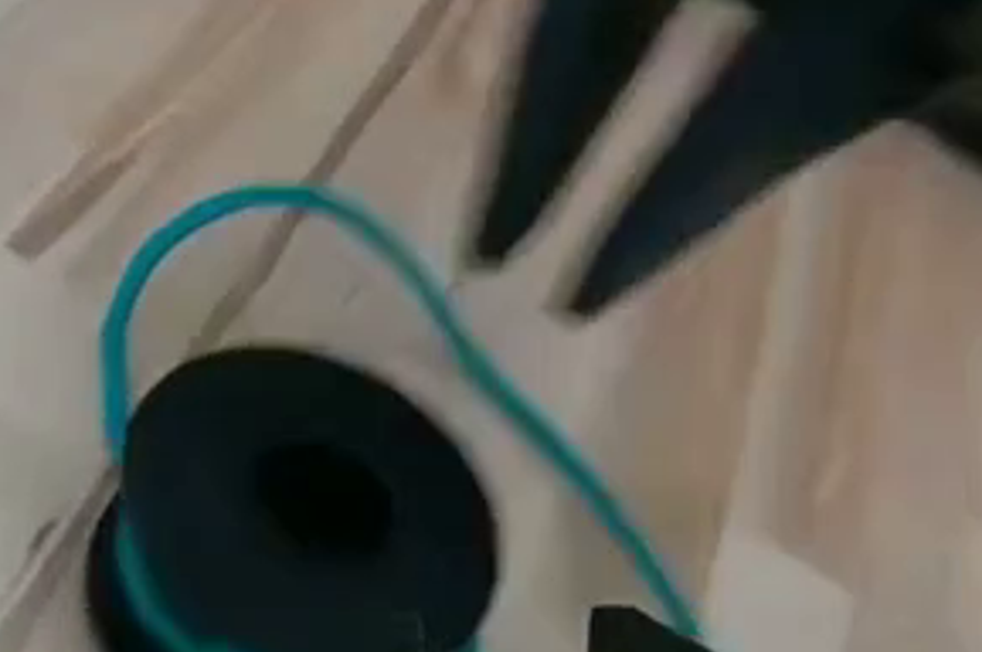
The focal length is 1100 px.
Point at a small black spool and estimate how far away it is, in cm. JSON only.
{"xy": [314, 531], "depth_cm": 18.7}
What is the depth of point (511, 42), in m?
0.34
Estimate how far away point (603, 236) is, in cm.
17.6
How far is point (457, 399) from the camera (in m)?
0.26
